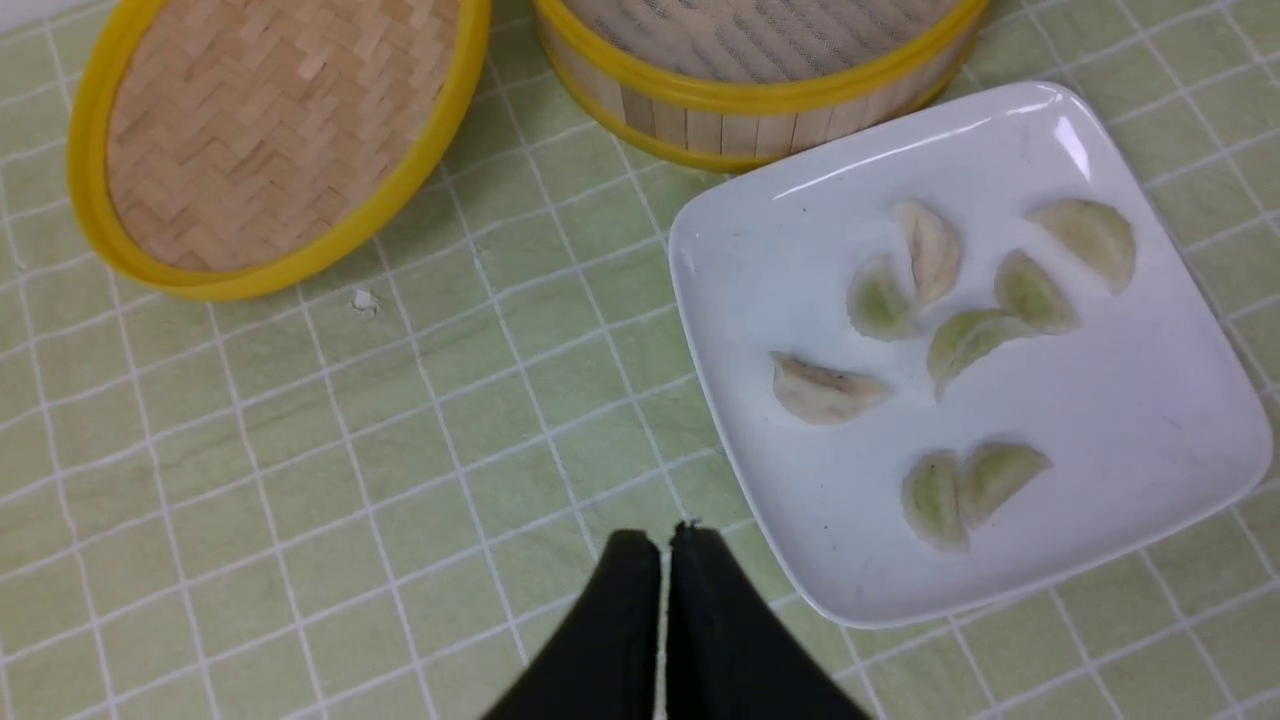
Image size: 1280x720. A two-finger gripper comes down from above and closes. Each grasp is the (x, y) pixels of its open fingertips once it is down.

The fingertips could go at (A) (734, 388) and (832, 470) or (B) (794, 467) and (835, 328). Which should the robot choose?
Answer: B

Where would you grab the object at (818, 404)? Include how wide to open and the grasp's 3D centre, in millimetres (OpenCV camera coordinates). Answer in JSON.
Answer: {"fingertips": [[822, 447], [830, 350]], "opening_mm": 49, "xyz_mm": [89, 13, 438]}

